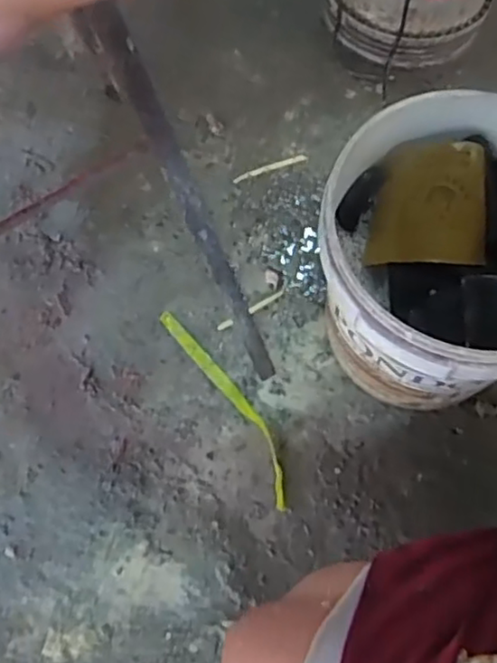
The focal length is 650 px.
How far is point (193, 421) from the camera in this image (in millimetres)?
916

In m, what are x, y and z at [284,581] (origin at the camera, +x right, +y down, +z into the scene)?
(0.046, 0.305, 0.863)

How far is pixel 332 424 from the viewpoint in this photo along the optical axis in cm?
90.4

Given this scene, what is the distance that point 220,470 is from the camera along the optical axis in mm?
894

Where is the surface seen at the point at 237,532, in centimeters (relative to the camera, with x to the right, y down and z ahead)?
(-1.3, 25.1, 87.9)

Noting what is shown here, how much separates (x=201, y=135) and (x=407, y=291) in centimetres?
51.7

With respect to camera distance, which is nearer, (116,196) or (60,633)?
(60,633)

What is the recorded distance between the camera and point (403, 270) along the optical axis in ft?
2.307

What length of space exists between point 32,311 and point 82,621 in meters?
0.415

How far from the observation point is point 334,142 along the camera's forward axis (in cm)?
104.3

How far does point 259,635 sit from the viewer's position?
612mm

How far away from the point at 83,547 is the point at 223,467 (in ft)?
0.655

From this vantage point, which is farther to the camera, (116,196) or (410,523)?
(116,196)

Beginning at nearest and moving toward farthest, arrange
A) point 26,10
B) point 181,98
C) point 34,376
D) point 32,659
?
point 26,10, point 32,659, point 34,376, point 181,98

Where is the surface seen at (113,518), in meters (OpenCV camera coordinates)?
(-0.172, 0.235, 0.887)

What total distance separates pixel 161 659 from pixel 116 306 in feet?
1.486

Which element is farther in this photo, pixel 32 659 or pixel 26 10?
pixel 32 659

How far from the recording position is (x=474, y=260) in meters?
0.684

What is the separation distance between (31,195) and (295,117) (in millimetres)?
451

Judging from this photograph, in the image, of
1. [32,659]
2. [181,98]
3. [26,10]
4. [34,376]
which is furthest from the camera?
[181,98]

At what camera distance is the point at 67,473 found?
906mm

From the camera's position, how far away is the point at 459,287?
64.9 centimetres

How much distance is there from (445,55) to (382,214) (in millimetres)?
529
